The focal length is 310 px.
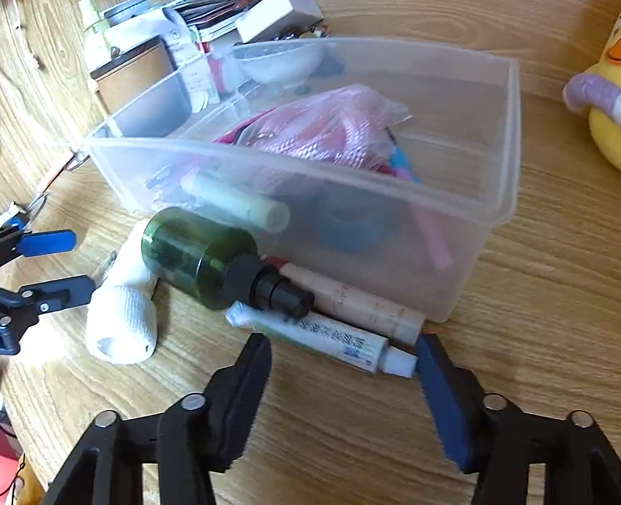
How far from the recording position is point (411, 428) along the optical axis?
102mm

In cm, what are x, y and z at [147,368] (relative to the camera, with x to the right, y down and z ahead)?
(-8.7, 5.9, 14.1)

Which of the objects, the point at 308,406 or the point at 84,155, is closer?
the point at 308,406

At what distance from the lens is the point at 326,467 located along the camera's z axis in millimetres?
99

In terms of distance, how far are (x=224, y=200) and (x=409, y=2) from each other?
299mm

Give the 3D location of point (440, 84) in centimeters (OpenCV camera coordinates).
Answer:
(8.7, -11.8, 18.1)

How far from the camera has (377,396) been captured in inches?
4.45

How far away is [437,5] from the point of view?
0.231 meters

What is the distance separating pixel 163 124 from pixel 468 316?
26.1 cm

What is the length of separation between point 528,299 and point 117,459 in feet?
0.556

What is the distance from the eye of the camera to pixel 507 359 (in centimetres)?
10.9

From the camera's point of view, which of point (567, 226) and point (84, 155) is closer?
point (567, 226)

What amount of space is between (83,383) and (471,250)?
209 mm

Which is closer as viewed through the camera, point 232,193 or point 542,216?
point 232,193

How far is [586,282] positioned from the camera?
0.386 ft

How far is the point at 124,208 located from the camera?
0.241 m

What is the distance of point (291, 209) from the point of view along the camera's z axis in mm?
116

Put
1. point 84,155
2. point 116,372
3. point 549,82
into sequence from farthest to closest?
point 84,155
point 549,82
point 116,372

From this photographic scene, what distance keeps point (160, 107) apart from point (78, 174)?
8.86 inches

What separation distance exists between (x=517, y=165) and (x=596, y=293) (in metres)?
0.106

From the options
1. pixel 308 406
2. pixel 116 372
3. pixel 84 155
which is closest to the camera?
pixel 308 406

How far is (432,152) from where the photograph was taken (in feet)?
0.660

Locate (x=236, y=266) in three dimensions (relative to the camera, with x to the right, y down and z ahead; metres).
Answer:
(-0.031, 0.006, 0.129)
